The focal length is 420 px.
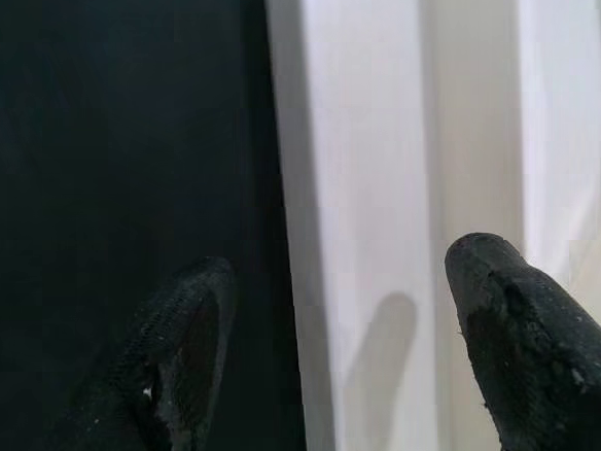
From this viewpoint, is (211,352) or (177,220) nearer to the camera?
(211,352)

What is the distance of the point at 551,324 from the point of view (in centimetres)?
6.2

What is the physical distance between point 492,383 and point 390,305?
5.8cm

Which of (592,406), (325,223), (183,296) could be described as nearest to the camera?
(592,406)

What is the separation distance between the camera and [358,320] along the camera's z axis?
125 millimetres

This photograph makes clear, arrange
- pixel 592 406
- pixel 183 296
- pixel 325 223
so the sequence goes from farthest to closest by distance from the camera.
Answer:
pixel 325 223, pixel 183 296, pixel 592 406

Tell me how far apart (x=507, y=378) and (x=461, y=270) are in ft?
0.085

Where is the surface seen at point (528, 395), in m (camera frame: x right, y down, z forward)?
(0.035, 0.026, 0.064)

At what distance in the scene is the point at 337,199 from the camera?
4.76 inches

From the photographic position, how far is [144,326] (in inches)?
2.75

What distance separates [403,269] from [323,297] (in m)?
0.030

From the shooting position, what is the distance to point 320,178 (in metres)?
0.120

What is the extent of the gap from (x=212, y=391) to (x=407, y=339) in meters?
0.072

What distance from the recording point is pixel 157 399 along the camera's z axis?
63 mm

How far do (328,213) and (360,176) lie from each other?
0.016m

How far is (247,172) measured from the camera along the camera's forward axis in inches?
5.52

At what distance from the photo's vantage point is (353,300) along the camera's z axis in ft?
0.407

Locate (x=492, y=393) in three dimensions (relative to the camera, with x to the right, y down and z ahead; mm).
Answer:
(34, 30, 74)

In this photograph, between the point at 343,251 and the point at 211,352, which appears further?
the point at 343,251

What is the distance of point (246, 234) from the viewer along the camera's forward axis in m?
0.139

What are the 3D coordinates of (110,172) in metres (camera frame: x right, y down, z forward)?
(-0.059, -0.017, 0.130)

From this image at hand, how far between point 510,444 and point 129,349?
0.064 meters

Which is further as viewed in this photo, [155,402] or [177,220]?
[177,220]
